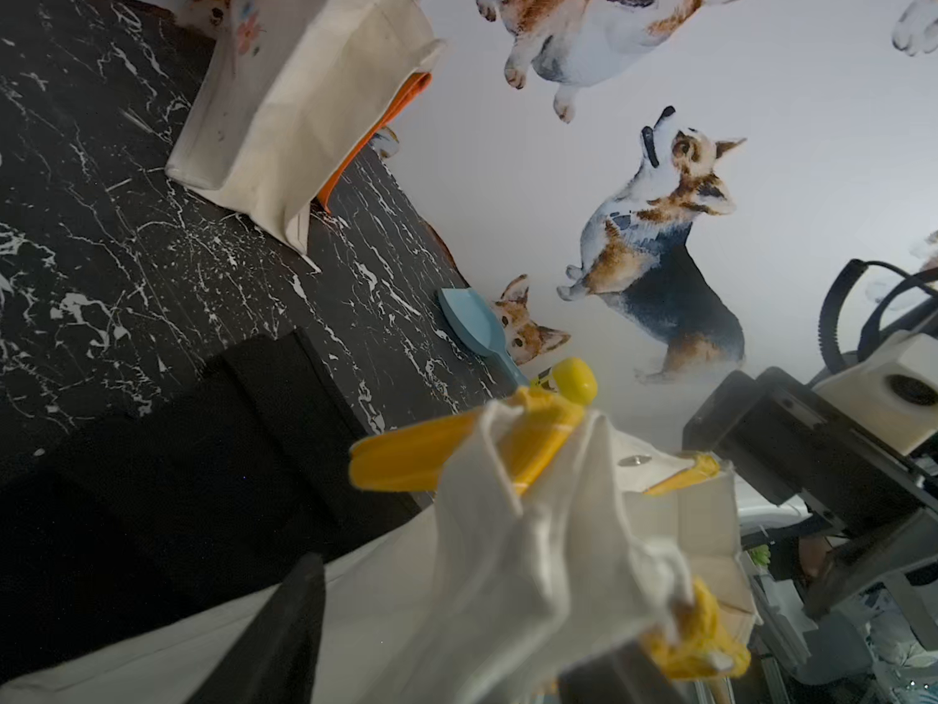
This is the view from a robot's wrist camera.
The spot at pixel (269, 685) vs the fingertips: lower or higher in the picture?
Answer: Lower.
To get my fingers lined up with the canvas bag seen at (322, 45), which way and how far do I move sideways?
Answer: Left: 9.6 centimetres.
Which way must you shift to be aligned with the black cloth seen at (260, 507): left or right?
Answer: Left.
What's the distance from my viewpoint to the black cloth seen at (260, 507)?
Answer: Roughly 28.2 centimetres.
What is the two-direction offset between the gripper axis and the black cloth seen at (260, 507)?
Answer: Left: 12.1 centimetres and down: 13.3 centimetres.
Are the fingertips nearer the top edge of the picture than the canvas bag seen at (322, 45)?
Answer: No.
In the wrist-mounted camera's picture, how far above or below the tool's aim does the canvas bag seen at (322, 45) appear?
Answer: Up: 13.6 centimetres.
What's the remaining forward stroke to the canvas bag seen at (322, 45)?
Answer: Roughly 34.7 centimetres.
